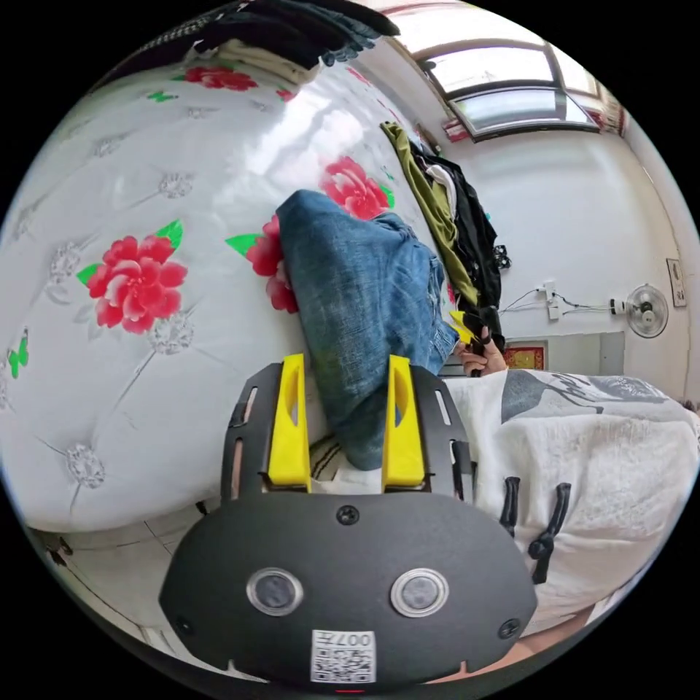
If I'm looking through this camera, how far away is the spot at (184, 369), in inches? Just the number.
4.5
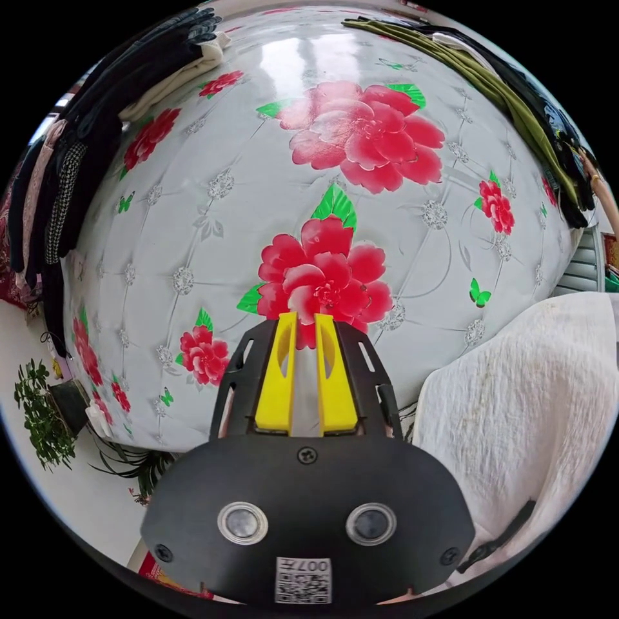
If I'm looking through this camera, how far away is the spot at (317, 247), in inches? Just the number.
6.3
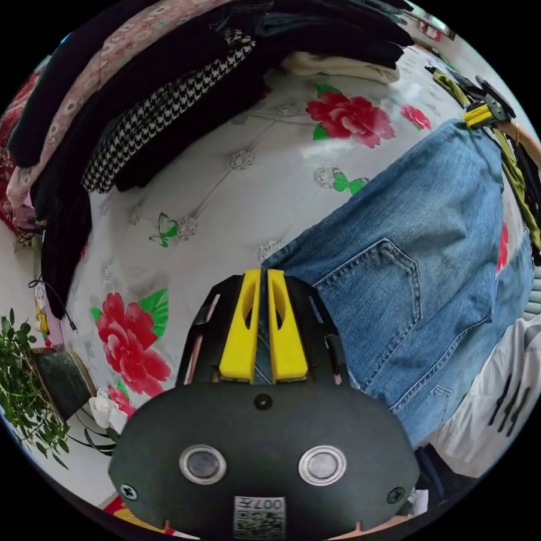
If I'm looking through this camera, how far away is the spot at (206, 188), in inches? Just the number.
7.2
